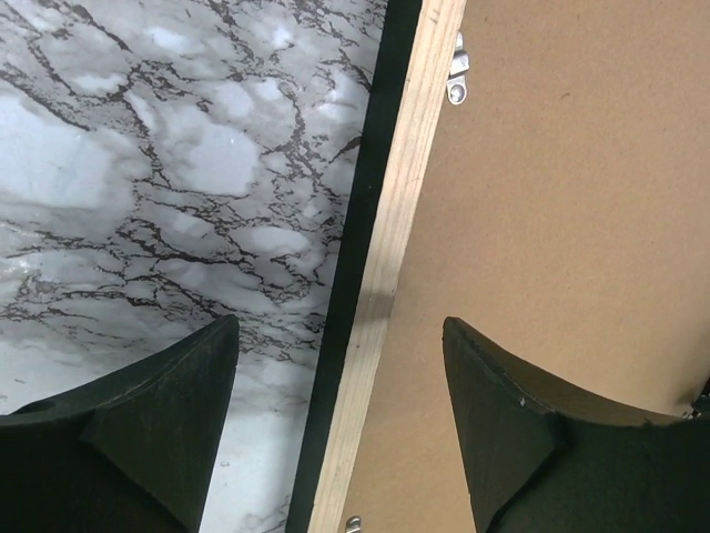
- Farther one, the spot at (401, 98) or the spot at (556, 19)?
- the spot at (556, 19)
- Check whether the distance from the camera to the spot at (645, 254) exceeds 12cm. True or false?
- true
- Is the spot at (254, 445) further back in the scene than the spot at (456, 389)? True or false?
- true
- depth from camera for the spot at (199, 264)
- 14.0cm
